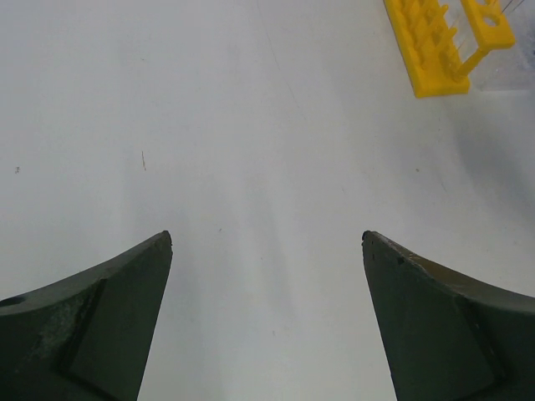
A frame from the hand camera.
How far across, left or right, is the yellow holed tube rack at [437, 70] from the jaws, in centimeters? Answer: 23.2 to the right
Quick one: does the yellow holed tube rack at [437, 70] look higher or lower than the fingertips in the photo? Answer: higher
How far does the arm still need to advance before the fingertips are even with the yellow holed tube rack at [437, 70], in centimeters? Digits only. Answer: 34.0
